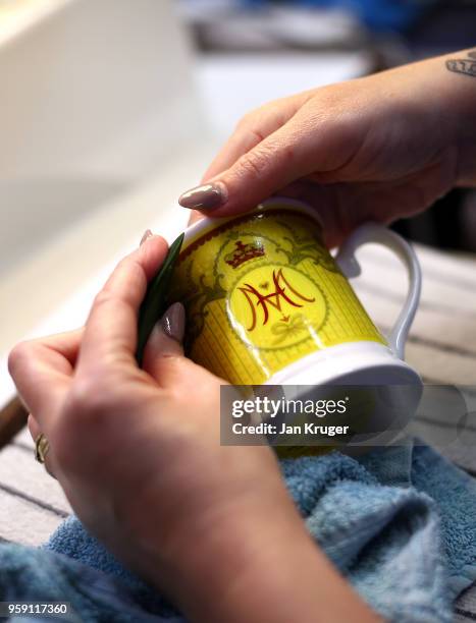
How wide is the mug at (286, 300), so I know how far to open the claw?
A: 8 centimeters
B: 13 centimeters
A: 8 centimeters
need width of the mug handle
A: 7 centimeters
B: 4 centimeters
B: 4 centimeters
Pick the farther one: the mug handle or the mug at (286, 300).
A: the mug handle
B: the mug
A: the mug handle
